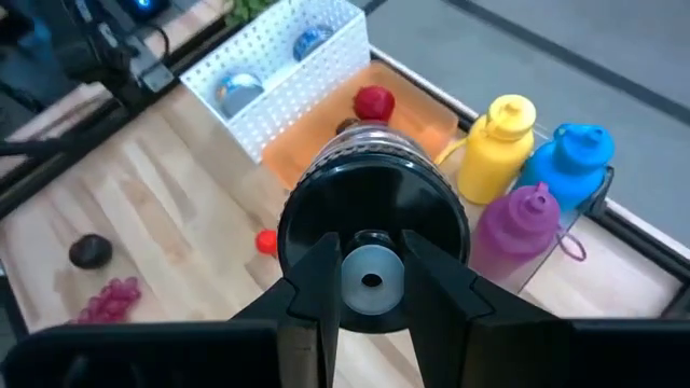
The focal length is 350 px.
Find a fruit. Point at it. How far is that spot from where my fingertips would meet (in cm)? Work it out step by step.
Where the fingertips would meet: at (377, 252), depth ≈ 10.9 cm
Fruit: at (374, 100), depth ≈ 56.0 cm
Ahead = object depth - fingertip depth = 56.0 - 10.9 = 45.1 cm
Right of the fingertips ≈ 4.0 cm
Down from the fingertips ≈ -16.5 cm
Straight-line distance = √(ahead² + right² + down²) = √(45.1² + 4.0² + (-16.5)²) = 48.2 cm
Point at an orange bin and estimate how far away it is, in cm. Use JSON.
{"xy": [423, 118], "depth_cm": 59.3}
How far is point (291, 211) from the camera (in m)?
0.120
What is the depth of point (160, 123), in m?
0.694
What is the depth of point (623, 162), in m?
1.380
